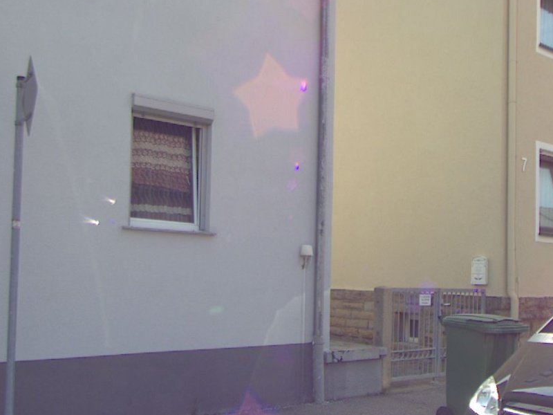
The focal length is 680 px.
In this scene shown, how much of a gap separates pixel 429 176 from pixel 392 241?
124 centimetres

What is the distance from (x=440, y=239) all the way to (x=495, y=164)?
142cm

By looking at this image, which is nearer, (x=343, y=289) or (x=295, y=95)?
(x=295, y=95)

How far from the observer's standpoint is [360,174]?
12.1 meters

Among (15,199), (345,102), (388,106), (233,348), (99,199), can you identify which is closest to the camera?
(15,199)

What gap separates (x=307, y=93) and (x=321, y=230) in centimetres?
147

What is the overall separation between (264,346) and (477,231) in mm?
4492

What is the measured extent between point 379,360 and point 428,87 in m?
4.85

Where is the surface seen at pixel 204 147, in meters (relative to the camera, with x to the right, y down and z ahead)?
(-0.72, -0.57, 6.81)

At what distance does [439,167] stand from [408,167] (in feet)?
2.07

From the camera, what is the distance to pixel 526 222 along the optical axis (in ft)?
33.9

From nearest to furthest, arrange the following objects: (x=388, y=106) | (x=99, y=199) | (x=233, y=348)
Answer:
1. (x=99, y=199)
2. (x=233, y=348)
3. (x=388, y=106)

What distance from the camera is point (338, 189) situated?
12505 millimetres

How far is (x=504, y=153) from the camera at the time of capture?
9954 millimetres

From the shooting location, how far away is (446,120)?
1070 cm

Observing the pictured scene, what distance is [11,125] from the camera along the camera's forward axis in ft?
17.4

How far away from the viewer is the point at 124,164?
20.3ft

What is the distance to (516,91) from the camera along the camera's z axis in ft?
33.9

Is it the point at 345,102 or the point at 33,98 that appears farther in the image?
the point at 345,102

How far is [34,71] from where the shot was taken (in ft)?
18.4

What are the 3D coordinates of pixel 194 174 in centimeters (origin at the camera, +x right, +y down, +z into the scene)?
(-81, -31, 680)

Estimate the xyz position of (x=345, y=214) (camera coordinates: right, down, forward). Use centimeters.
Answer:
(126, 12, 1231)

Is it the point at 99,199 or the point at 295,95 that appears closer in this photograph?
the point at 99,199
